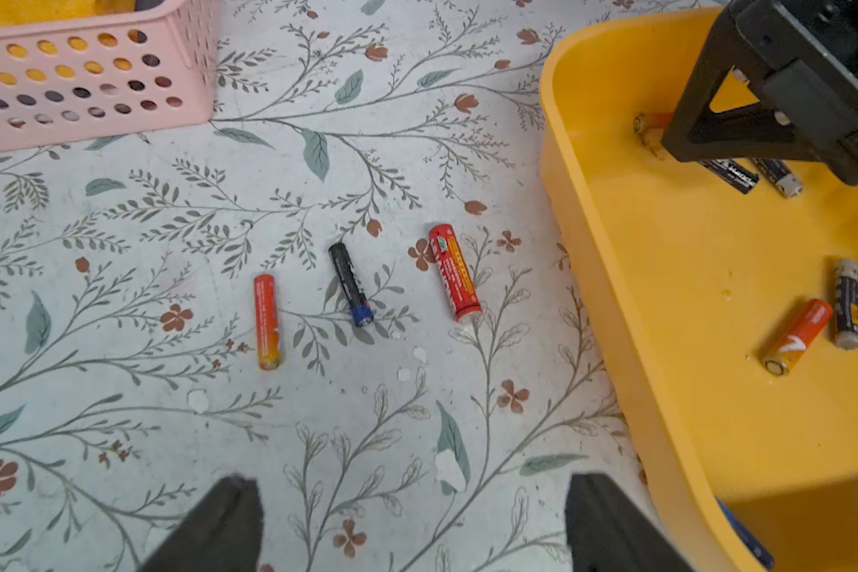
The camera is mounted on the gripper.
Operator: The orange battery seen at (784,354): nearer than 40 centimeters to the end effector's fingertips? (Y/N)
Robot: Y
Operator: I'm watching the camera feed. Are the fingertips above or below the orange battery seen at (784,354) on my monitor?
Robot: below
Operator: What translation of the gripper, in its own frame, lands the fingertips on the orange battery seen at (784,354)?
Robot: right: 15.7 centimeters, down: 6.6 centimeters and forward: 11.1 centimeters
